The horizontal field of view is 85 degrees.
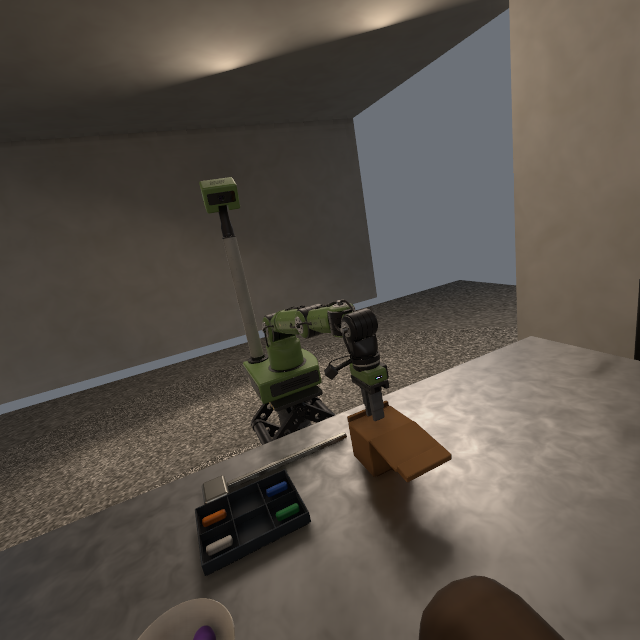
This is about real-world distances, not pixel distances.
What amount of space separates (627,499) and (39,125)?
16.584 ft

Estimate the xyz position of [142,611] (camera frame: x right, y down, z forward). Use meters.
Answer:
(-0.311, 0.510, 0.609)

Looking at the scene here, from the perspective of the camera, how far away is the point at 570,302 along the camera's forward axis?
2.600 meters

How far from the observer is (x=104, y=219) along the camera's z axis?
4295mm

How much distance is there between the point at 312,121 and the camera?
510.8cm

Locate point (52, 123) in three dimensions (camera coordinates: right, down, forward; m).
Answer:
(-2.733, -2.008, 3.556)

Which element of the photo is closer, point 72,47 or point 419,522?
point 419,522

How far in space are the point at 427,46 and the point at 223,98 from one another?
2119 millimetres

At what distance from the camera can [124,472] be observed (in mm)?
2423

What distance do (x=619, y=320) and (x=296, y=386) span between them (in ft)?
7.751

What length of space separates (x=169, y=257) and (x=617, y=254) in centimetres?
463.8

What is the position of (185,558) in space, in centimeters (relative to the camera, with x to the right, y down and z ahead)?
(-27.0, 47.8, 69.8)

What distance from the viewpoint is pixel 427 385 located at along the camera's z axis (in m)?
1.190

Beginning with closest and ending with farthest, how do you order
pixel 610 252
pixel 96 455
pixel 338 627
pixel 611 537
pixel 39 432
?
1. pixel 338 627
2. pixel 611 537
3. pixel 610 252
4. pixel 96 455
5. pixel 39 432

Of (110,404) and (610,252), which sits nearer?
(610,252)

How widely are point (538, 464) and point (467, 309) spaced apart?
407.9 cm

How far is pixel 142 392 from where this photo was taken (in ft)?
12.396

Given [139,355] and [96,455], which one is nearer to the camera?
[96,455]

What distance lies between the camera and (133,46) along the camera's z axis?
2.507 metres

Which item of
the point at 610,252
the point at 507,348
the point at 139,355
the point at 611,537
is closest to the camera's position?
the point at 611,537

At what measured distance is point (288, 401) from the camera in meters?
1.253

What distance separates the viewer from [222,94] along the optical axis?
360.9 cm

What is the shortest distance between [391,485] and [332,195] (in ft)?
17.045
